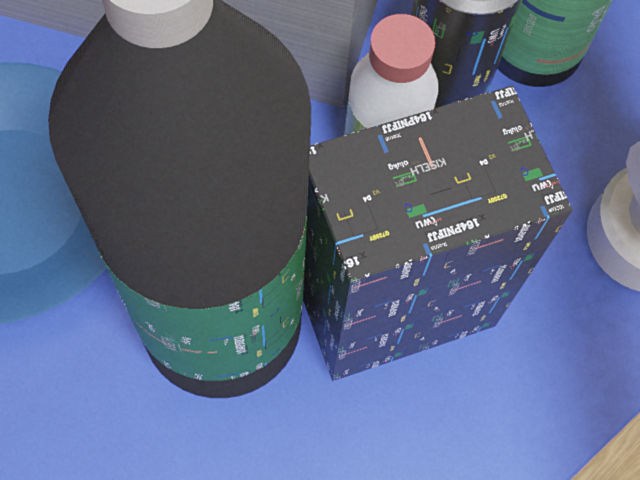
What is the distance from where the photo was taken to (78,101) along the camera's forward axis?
1.005ft

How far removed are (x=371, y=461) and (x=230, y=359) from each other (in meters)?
0.110

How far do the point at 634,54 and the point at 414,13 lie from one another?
184mm

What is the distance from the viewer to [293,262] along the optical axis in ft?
1.338

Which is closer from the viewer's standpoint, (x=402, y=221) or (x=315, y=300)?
(x=402, y=221)

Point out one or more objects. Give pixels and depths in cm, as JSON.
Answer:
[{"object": "box", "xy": [425, 229], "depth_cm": 39.8}]

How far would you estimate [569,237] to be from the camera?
0.576 m

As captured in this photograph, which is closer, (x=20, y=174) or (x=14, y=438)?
(x=14, y=438)

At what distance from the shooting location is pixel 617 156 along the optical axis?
23.49 inches

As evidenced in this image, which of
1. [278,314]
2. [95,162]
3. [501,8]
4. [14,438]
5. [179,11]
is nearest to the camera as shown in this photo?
[179,11]

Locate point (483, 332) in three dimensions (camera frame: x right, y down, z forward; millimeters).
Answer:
(91, 51, 553)

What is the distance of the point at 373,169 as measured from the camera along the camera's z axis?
0.408 metres

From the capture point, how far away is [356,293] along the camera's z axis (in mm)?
407

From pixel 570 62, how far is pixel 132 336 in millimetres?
300

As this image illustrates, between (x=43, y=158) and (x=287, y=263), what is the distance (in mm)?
241

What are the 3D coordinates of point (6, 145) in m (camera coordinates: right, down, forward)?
(-0.183, -0.055, 0.582)

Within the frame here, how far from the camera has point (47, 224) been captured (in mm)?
564

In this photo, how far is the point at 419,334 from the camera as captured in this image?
50.9 centimetres
